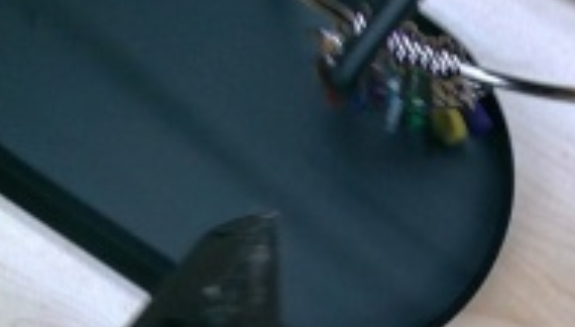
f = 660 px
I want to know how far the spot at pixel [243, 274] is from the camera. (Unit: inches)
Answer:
Approximately 3.4 inches.
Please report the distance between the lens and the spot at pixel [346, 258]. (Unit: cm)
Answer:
Approximately 28.8 centimeters.
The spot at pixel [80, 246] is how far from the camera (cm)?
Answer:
Approximately 31.2 centimeters.
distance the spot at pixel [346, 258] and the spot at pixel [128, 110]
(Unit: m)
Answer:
Approximately 0.118 meters.
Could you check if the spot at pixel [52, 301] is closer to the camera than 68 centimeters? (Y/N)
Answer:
Y.
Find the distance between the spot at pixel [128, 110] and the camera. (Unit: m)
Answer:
Approximately 0.314 meters.
